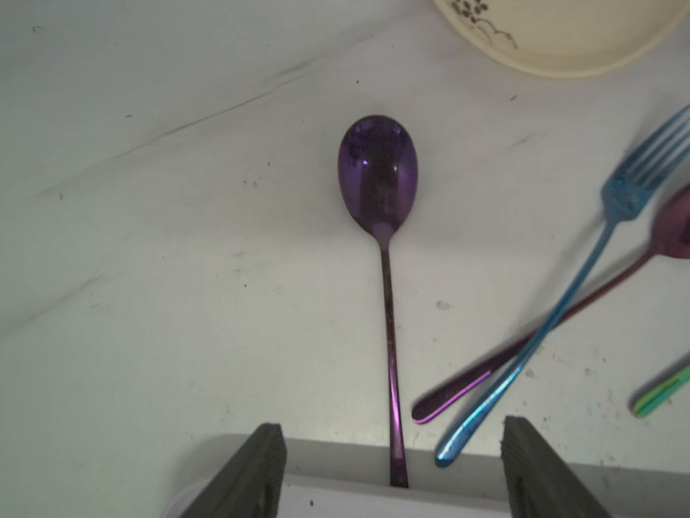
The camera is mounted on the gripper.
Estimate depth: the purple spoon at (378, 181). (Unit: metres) 0.155 m
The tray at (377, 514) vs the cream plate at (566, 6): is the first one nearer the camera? no
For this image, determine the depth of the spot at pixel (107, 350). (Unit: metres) 0.188 m
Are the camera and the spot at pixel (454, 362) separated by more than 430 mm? no
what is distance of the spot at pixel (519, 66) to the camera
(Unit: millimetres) 151 mm
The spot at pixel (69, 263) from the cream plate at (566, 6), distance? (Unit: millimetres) 282 mm
